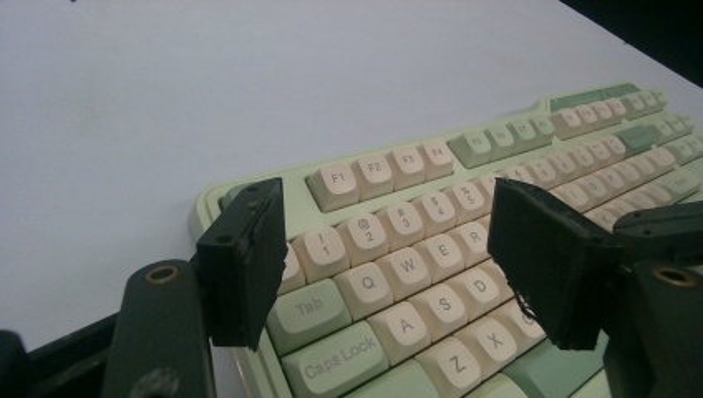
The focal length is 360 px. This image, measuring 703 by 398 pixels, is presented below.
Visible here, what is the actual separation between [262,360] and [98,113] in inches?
6.82

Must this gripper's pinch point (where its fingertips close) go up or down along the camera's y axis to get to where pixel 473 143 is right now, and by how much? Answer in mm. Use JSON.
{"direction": "up", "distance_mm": 31}

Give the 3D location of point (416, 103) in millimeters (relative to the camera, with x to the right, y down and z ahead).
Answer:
(50, -73, 274)

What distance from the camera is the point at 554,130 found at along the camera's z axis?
8.50 inches

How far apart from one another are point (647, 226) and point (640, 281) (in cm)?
12.5

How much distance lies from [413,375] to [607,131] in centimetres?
22.5

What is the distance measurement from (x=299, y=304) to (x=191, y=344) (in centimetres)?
6.9

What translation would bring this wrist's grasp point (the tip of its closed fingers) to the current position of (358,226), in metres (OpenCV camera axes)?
(-0.007, 0.009, 0.031)

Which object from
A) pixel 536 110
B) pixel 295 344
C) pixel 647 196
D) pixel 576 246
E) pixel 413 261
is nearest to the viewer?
pixel 576 246

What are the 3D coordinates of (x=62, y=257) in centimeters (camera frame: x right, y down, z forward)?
(-11.8, 2.4, 14.6)

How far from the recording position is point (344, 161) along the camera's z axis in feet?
0.534

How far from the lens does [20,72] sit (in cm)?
20.7

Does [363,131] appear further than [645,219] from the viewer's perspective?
Yes

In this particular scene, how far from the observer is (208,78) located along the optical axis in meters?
0.240

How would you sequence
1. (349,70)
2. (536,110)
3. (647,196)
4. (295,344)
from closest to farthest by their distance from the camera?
(295,344) → (647,196) → (536,110) → (349,70)

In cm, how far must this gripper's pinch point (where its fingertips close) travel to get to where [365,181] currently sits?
4.7

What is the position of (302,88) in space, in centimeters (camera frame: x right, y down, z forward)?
(-3.5, -7.8, 25.5)

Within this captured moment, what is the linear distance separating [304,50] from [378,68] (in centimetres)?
6.2

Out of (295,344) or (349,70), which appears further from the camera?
(349,70)

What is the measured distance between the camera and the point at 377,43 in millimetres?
321

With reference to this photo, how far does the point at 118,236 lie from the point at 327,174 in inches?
3.78

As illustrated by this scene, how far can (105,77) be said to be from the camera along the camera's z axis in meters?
0.219

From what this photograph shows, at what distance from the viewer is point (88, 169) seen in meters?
0.175

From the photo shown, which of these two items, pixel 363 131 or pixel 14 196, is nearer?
pixel 14 196

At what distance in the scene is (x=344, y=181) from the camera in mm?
153

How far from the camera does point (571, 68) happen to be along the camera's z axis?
1.246 ft

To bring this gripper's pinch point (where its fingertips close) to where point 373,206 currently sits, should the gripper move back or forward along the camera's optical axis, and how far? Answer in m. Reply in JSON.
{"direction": "forward", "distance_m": 0.047}
